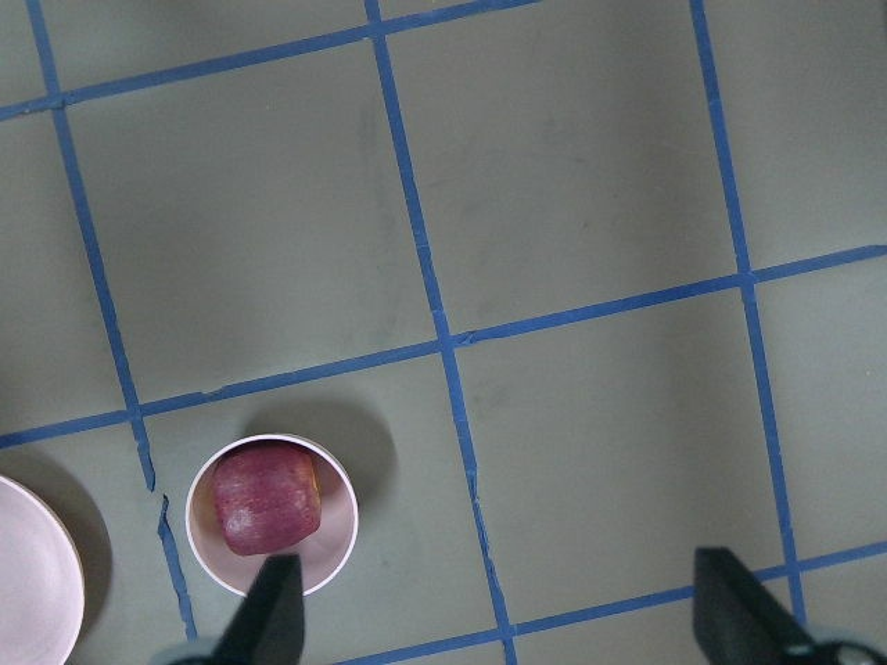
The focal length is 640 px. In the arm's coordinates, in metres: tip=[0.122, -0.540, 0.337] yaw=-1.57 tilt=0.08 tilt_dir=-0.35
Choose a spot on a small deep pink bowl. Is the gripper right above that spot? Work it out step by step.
Small deep pink bowl: pixel (325, 550)
Spot straight below the gripper: (454, 398)
Offset right in the picture: about -0.101 m
Offset up in the picture: about -0.109 m
Picture right, in the arm's axes = (cos(yaw), sin(yaw)) = (cos(-1.57), sin(-1.57)) = (0.001, -1.000)
Picture up, in the arm's axes = (-sin(yaw), cos(yaw)) = (1.000, 0.001)
Move = offset right * picture right + offset up * picture up = -0.101 * (0.001, -1.000) + (-0.109) * (1.000, 0.001) = (-0.109, 0.101) m
Goal = tip + move = (0.122, -0.540) + (-0.109, 0.101) = (0.013, -0.439) m
Length of the move = sqrt((-0.109)^2 + 0.101^2) = 0.149 m
Lined up (within 0.02 m)? 0.149 >= 0.02, so no
